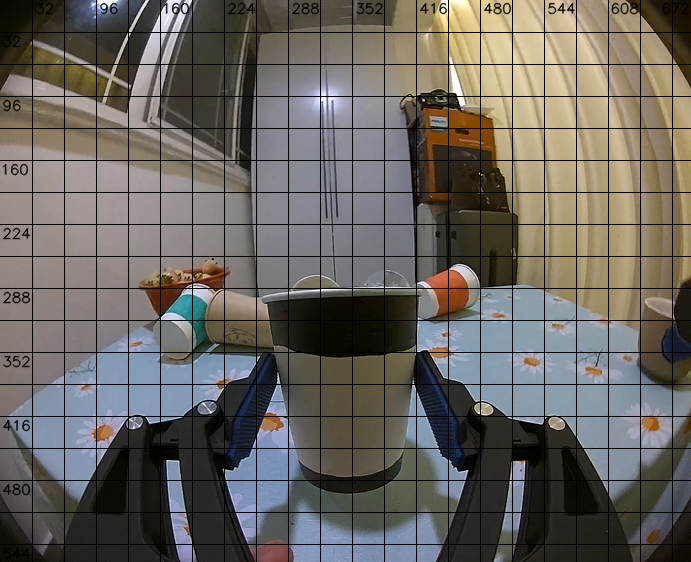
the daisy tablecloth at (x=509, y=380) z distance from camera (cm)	19.7
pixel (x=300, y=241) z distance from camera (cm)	159.6
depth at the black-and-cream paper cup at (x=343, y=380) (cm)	9.0
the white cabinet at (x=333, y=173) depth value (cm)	151.1
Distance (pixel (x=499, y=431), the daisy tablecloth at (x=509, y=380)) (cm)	17.4
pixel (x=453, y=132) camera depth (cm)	117.7
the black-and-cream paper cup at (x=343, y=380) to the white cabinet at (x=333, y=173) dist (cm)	159.9
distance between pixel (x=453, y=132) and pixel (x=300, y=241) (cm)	110.0
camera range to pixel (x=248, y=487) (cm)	11.0
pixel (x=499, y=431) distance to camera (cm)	6.1
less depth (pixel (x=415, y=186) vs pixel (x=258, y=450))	pixel (x=258, y=450)
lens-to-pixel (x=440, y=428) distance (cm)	8.0
